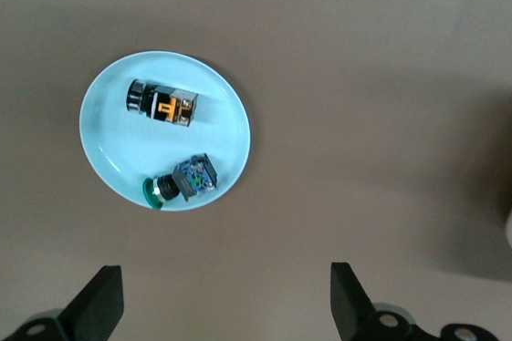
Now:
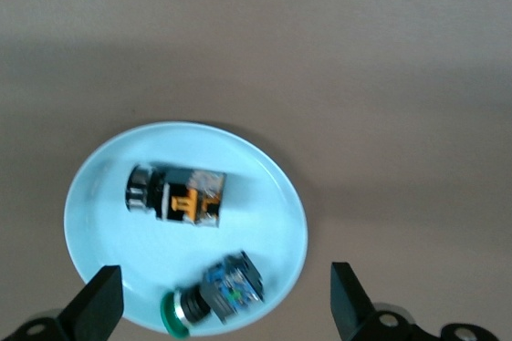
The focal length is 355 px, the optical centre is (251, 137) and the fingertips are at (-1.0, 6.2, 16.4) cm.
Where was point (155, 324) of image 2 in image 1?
[138, 200]
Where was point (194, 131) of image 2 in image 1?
[178, 60]
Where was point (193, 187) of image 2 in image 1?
[174, 96]
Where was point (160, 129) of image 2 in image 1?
[154, 56]
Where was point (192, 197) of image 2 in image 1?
[172, 103]
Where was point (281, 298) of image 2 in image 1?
[229, 187]
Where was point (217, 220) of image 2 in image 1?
[188, 122]
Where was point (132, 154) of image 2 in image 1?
[133, 73]
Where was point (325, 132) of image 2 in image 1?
[270, 73]
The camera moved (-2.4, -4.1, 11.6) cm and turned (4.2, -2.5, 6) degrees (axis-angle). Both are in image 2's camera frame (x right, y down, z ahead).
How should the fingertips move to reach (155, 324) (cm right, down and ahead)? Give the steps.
In image 1: (138, 200)
Lens distortion: small
With the camera's turn undone = (138, 200) rotated by (-4.2, 2.5, -6) degrees = (162, 237)
Disparity in y = 237 − 324 = -87 px
Pixels from centre = 237 − 137 = 100 px
Depth = (focal length × move down − pixels from centre × move ahead) ÷ disparity = (355 × (-4.1) − 100 × 11.6) ÷ (-87) = (-1455.5 − 1160) ÷ (-87) = -2615.5 ÷ (-87) = 30.1 cm
Right of the camera ≈ -8.2 cm
Down from the camera ≈ 16.1 cm
Offset = (right, down, depth) − fingertips = (-8.2, 16.1, 30.1) − (-1.0, 6.2, 16.4) = (-7.2, 9.9, 13.7) cm
Between the fingers? no
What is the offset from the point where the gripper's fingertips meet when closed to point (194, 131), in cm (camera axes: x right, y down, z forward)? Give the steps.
In image 1: (178, 60)
Lens distortion: small
With the camera's turn undone = (178, 60) rotated by (-4.2, 2.5, -6) degrees = (189, 94)
Disparity in y = 94 − 131 = -37 px
Pixels from centre = 94 − 137 = -43 px
Depth = (focal length × move down − pixels from centre × move ahead) ÷ disparity = (355 × (-4.1) − (-43) × 11.6) ÷ (-37) = (-1455.5 − (-498.8)) ÷ (-37) = -956.7 ÷ (-37) = 25.9 cm
Right of the camera = (x − centre x) × depth ÷ focal length = (194 − 251) × 25.9 ÷ 355 = -4.2 cm
Down from the camera = (y − centre y) × depth ÷ focal length = (131 − 137) × 25.9 ÷ 355 = -0.4 cm
Offset = (right, down, depth) − fingertips = (-4.2, -0.4, 25.9) − (-1.0, 6.2, 16.4) = (-3.2, -6.6, 9.5) cm
Between the fingers? no
